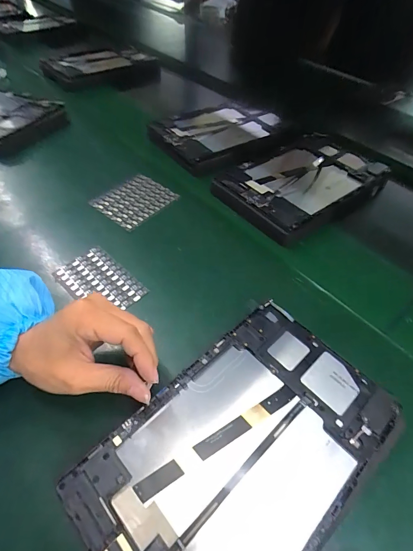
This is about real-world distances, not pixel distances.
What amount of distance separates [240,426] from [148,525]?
91 millimetres

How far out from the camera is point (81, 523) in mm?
215

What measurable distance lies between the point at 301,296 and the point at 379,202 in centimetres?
25.0

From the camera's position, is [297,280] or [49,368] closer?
[49,368]

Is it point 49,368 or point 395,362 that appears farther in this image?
point 395,362

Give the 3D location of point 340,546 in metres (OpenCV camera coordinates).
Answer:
(0.092, 0.186, 0.218)

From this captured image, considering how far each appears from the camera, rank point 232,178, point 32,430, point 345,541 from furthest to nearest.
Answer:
point 232,178 → point 32,430 → point 345,541

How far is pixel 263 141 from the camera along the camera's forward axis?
0.54 meters

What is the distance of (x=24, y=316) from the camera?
0.848 ft

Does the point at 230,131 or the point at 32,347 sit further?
the point at 230,131

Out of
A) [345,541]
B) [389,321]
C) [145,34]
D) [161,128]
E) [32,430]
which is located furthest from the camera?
[145,34]

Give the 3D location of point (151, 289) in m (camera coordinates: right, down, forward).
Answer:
(-0.061, 0.016, 0.354)

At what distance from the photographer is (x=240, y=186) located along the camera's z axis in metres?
0.45

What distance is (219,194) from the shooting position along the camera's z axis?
0.46 metres

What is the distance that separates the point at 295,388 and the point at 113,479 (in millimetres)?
158

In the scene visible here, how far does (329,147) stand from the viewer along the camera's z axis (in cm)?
52.9

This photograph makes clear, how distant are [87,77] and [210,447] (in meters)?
0.83

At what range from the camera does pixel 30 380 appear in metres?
0.23

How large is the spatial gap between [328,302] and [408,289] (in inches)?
4.41

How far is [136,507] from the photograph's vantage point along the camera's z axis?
0.22 metres

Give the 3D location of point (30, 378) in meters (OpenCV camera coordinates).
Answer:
(-0.129, 0.075, 0.232)

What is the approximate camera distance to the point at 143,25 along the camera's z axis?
4.243ft

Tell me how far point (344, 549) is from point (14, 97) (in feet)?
2.63
